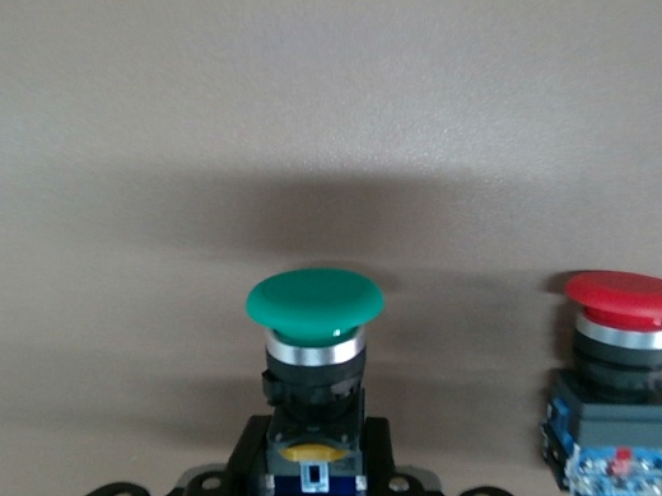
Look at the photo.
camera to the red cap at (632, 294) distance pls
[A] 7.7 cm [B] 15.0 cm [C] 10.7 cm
[B] 15.0 cm

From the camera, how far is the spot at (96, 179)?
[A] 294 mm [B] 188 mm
[B] 188 mm

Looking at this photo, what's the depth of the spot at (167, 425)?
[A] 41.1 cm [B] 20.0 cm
[B] 20.0 cm

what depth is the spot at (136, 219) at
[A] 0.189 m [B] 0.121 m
[A] 0.189 m

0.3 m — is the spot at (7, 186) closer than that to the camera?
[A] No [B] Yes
[B] Yes

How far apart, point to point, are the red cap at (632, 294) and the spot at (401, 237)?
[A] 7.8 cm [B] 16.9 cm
[A] 7.8 cm

